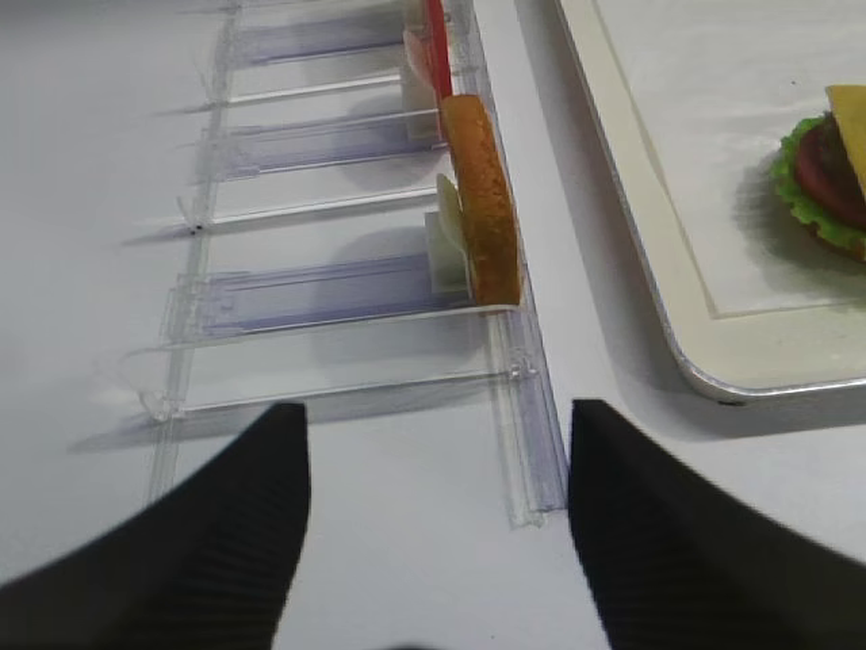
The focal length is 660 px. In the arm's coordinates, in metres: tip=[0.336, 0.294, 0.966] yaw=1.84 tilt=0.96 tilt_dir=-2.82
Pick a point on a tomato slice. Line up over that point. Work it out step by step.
Tomato slice: at (822, 171)
Spot straight below the gripper: (467, 602)
Offset right in the image ~ 0.177 m
Offset up in the image ~ 0.179 m
Image right, in the arm's axes = (cos(yaw), sin(yaw)) = (cos(1.84), sin(1.84)) = (-0.266, 0.964)
Image up, in the arm's axes = (-sin(yaw), cos(yaw)) = (-0.964, -0.266)
Move = offset right * image right + offset up * image up = 0.177 * (-0.266, 0.964) + 0.179 * (-0.964, -0.266) = (-0.220, 0.123) m
New position = tip + move = (0.336, 0.294) + (-0.220, 0.123) = (0.116, 0.417) m
Length of the move = sqrt((-0.220)**2 + 0.123**2) = 0.252 m
Lined up before moving (within 0.02 m)? 0.252 >= 0.02, so no
